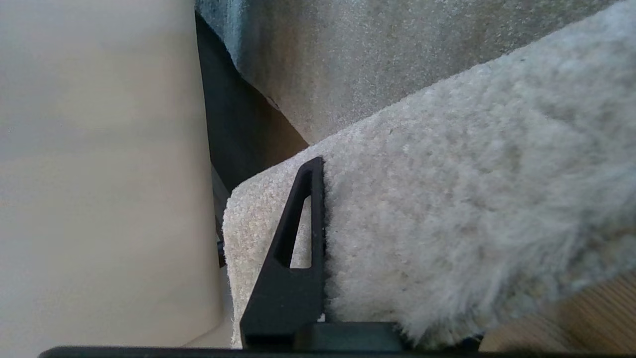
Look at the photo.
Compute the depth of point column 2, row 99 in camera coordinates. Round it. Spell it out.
seven inches

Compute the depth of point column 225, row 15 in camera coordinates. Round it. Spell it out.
eighteen inches

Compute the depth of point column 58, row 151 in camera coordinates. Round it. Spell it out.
nine inches

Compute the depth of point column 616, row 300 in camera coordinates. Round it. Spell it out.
seven inches

